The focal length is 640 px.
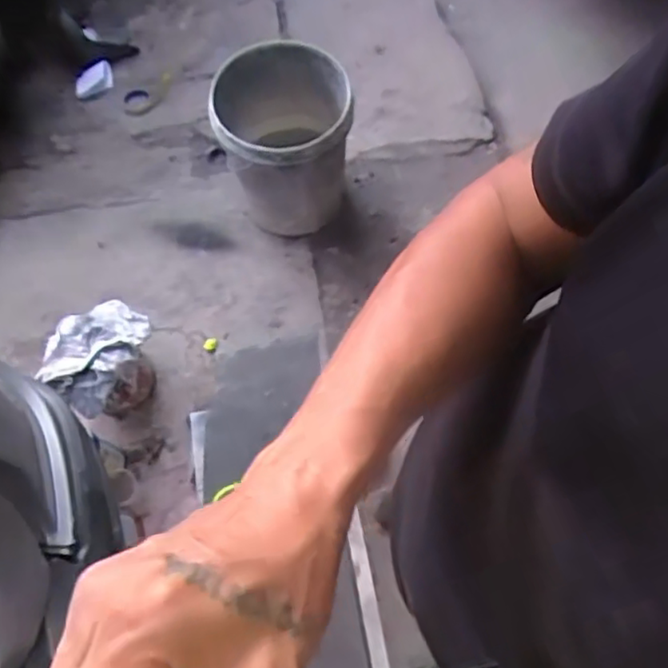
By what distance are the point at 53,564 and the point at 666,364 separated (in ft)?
2.754

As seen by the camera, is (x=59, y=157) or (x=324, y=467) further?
(x=59, y=157)

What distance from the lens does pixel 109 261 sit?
5.363 ft

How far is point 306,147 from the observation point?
1264 millimetres

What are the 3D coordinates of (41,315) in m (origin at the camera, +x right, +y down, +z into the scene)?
(-0.738, -0.047, 1.617)

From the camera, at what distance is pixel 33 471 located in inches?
33.45

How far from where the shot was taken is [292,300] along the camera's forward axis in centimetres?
153.2

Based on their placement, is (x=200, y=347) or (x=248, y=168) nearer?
(x=248, y=168)

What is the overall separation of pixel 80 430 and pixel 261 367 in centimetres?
31.6

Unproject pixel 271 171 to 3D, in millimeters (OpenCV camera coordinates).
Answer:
(-128, -331, 1304)

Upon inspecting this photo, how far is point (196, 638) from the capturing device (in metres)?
0.200

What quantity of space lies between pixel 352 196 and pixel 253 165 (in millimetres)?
350

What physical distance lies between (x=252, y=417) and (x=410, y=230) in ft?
2.299

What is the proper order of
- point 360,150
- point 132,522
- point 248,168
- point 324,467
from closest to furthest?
point 324,467 → point 132,522 → point 248,168 → point 360,150

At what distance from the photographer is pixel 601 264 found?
0.913 ft

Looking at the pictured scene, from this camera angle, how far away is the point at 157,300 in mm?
1543

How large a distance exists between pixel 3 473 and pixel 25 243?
1012mm

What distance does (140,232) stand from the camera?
167.1cm

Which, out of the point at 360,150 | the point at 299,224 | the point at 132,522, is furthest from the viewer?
the point at 360,150

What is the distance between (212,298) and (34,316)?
1.518 feet

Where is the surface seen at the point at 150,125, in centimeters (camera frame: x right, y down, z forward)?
(-51.0, -58.2, 178.1)

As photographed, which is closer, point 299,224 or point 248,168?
point 248,168

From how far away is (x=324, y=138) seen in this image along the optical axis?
4.205 ft
